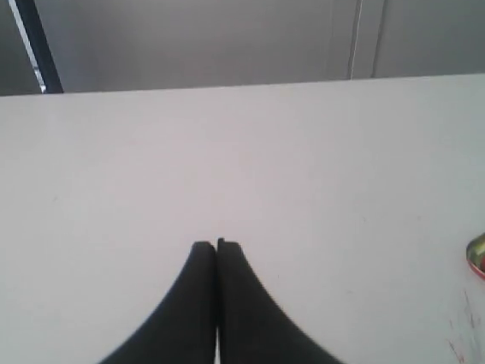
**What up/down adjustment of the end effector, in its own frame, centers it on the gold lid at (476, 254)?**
down 15.1 centimeters

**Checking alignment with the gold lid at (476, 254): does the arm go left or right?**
right

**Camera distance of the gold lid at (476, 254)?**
39.9 centimeters

